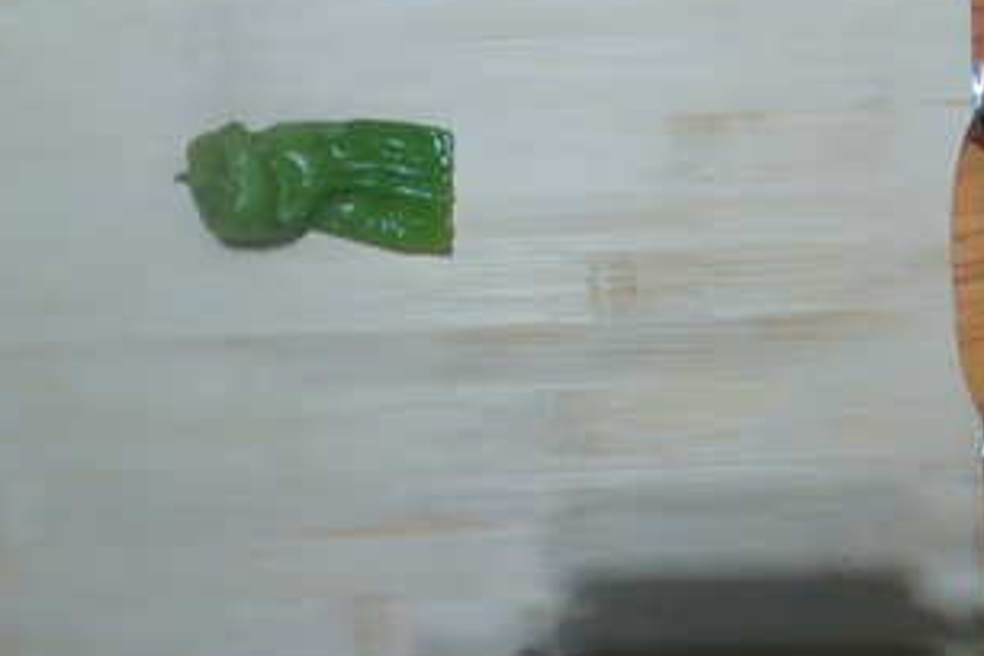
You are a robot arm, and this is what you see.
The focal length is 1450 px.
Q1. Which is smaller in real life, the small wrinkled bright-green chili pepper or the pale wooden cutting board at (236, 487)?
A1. The small wrinkled bright-green chili pepper.

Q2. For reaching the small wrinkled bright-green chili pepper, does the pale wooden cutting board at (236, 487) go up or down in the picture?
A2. Up.

